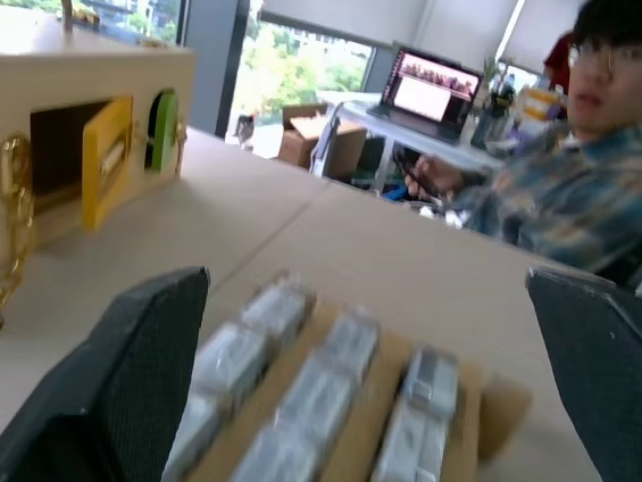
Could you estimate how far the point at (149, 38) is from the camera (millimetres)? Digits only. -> 386
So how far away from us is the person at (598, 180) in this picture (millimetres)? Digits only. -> 746
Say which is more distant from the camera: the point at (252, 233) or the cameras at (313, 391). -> point at (252, 233)
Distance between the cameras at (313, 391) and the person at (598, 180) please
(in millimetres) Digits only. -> 737
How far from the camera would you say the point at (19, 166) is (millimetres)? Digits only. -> 264
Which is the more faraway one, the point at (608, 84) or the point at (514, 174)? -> point at (514, 174)
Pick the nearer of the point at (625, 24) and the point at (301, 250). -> point at (301, 250)
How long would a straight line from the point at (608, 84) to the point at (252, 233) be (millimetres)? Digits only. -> 679
